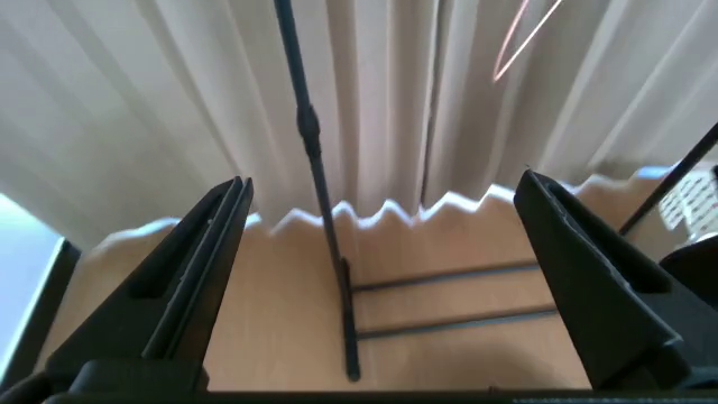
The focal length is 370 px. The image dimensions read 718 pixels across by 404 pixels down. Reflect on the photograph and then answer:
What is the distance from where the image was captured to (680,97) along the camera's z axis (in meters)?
1.138

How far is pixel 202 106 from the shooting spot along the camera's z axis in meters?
0.997

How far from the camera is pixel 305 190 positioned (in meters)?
1.323

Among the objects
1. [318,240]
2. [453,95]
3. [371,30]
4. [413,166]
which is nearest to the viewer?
[371,30]

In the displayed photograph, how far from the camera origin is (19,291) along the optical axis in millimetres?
1245

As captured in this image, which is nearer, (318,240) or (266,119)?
(266,119)

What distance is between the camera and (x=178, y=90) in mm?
958

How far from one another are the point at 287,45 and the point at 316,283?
985mm

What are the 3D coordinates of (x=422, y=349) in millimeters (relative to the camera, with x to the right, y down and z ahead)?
(213, 463, 1146)

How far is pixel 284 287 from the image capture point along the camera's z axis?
1315 millimetres

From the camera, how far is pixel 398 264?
1331 mm

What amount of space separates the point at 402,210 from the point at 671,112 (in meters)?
0.935

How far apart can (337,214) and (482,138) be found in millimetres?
614

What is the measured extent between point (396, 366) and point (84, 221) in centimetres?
121.9

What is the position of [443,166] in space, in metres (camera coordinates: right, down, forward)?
(0.309, -0.117, 1.273)

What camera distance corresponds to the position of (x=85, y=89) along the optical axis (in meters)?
0.930

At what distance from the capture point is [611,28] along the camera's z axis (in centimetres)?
95.5

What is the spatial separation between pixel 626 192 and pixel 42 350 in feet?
7.276

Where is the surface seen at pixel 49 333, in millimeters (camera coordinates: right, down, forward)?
(-1067, 470, 1292)

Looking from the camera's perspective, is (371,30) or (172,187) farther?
(172,187)

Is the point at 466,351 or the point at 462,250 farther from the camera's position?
the point at 462,250

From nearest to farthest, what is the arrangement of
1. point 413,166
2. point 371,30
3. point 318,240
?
point 371,30 → point 413,166 → point 318,240

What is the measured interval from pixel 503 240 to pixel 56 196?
1.553 m
